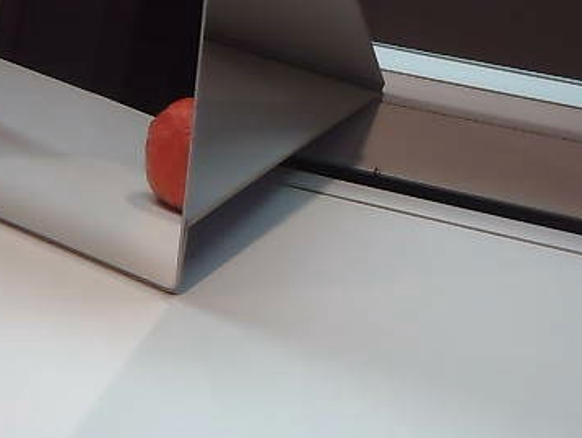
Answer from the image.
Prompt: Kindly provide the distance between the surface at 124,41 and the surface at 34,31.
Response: Just about 44 millimetres.

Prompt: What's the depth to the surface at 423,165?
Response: Around 409 millimetres.

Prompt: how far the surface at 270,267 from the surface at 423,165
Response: Roughly 124 millimetres in a straight line.

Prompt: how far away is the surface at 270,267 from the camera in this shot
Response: Around 331 millimetres.

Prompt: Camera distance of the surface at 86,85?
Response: 305 millimetres from the camera.

